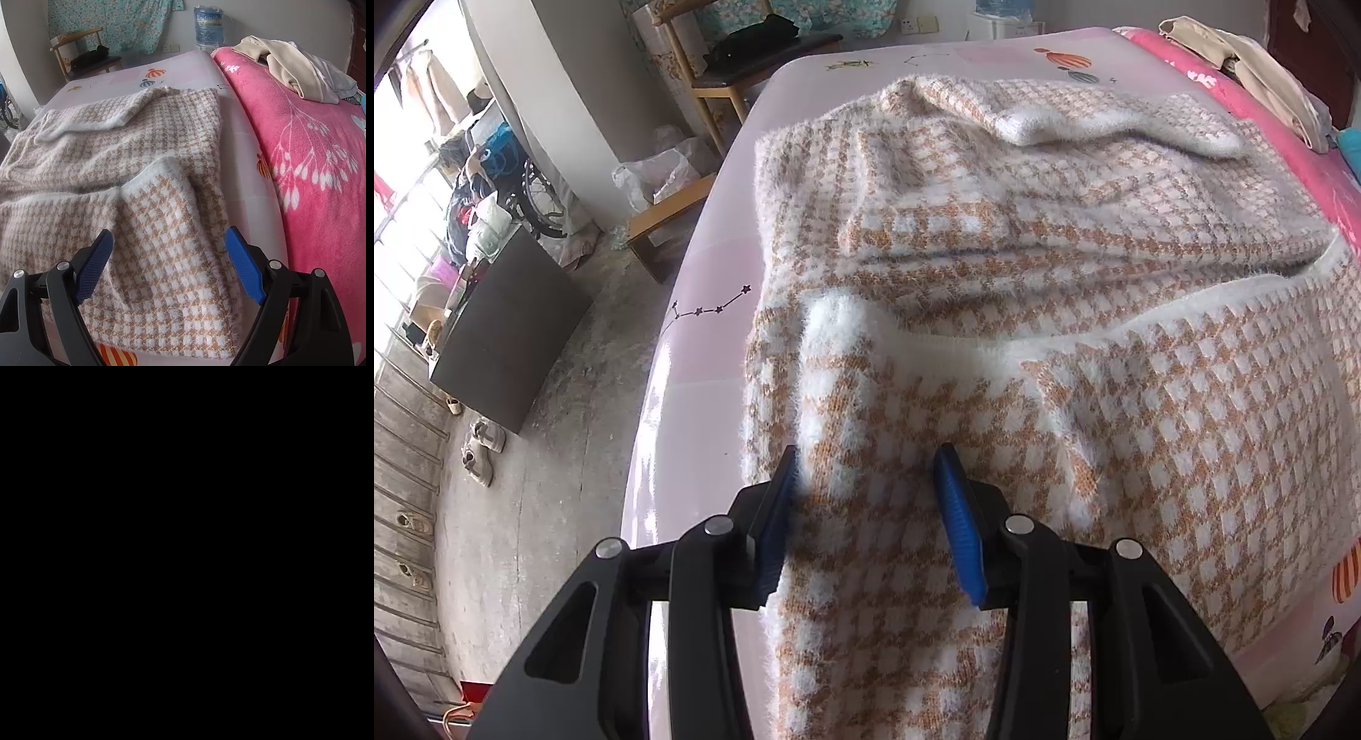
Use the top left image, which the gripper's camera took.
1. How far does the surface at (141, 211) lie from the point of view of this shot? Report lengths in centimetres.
16.5 centimetres
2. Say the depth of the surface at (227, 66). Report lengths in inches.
15.5 inches
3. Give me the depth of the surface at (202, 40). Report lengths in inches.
45.3 inches
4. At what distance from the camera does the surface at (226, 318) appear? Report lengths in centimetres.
9.8 centimetres
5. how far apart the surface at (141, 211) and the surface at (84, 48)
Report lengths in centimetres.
192.9 centimetres
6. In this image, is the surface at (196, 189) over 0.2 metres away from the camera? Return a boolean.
False
